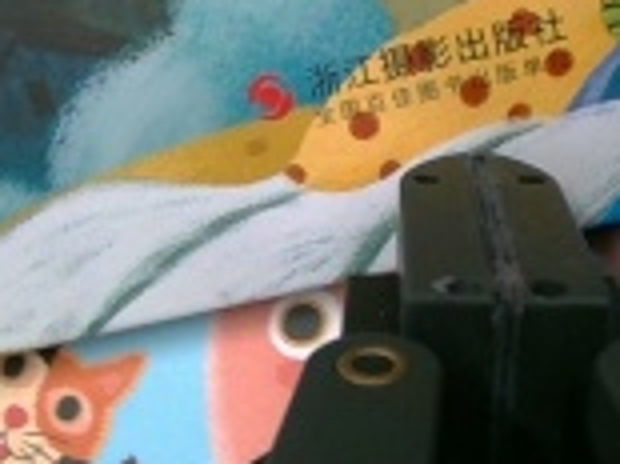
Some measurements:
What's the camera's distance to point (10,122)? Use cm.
12.3 cm
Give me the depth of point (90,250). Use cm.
12.0 cm
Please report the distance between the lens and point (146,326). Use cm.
11.9 cm
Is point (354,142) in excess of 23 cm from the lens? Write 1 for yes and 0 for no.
0
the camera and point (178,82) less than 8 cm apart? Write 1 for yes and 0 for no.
0
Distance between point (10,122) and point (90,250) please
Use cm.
2.1 cm
